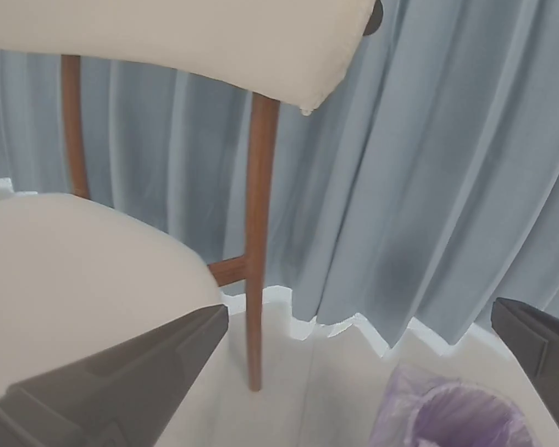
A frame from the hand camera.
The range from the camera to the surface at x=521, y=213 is 462 millimeters.
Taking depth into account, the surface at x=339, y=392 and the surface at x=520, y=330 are 666 millimeters apart.
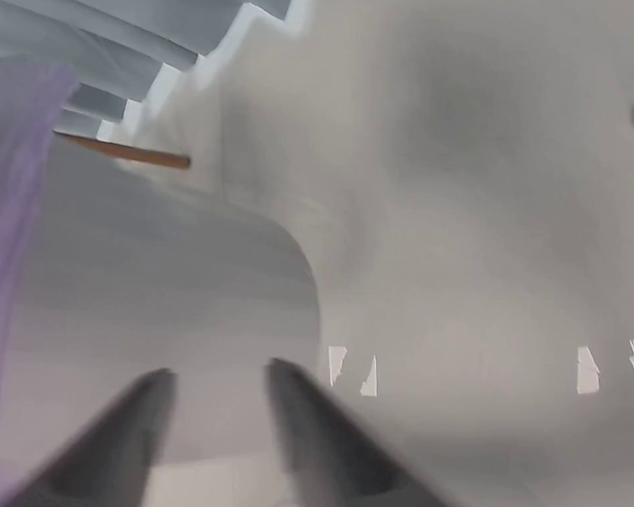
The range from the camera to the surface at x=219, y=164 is 598 millimeters.
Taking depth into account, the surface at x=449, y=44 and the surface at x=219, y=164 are 426 millimeters apart.
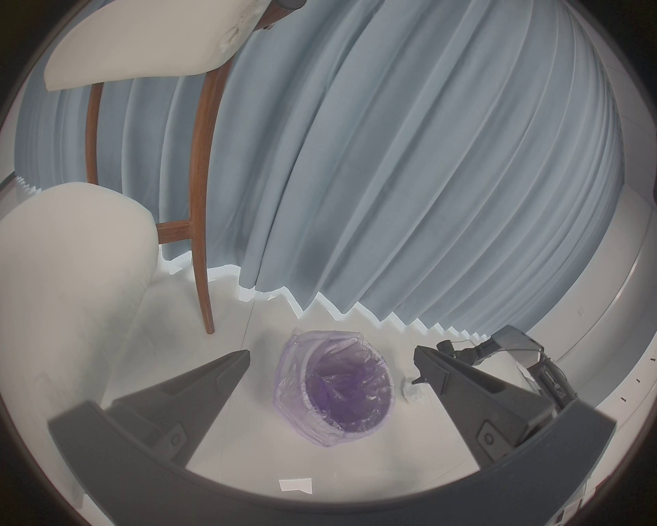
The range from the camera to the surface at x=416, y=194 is 485 millimeters.
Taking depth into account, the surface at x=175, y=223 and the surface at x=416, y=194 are 588 millimeters apart.
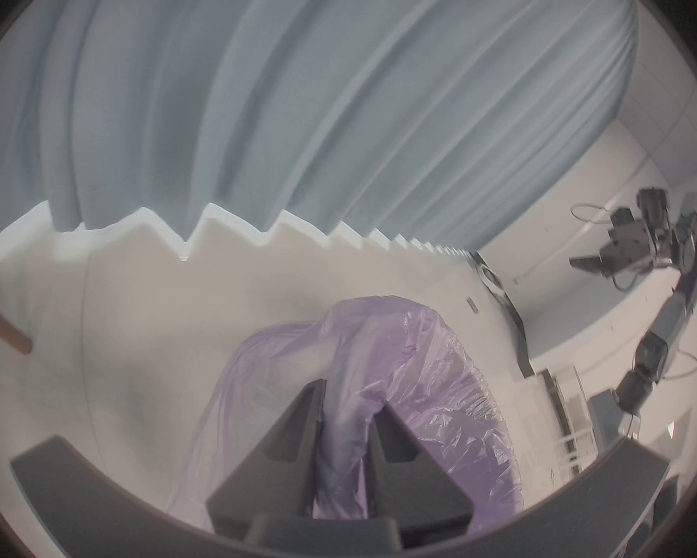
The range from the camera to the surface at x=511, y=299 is 2143 millimeters.
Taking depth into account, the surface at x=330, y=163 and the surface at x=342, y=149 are 47 millimeters apart.
